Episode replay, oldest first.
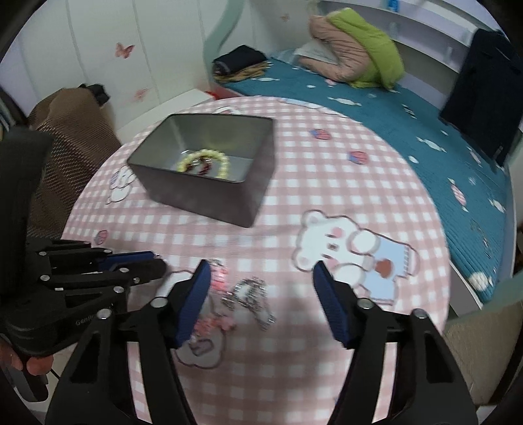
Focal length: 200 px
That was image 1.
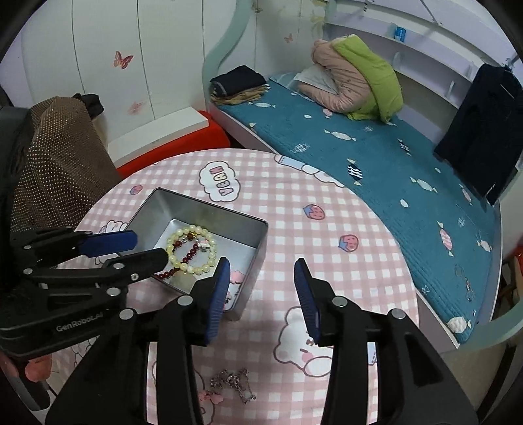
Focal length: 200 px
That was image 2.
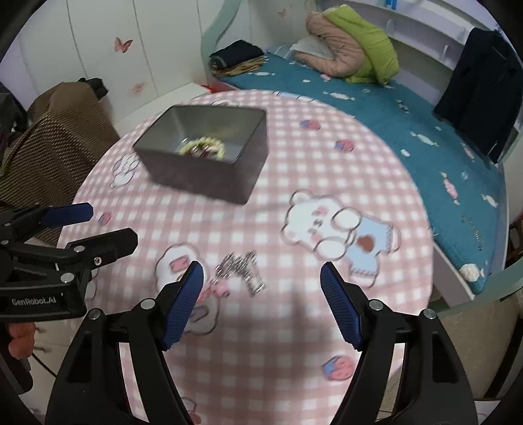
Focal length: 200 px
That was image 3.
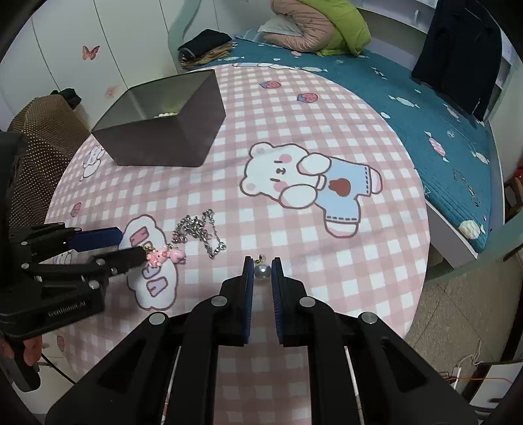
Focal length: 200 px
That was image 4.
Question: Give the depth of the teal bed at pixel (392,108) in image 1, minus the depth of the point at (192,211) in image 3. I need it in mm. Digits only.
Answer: 619

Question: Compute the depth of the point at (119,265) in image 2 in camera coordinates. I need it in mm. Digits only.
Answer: 94

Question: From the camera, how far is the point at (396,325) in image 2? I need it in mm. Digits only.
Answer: 57

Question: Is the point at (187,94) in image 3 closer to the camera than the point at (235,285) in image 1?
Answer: no

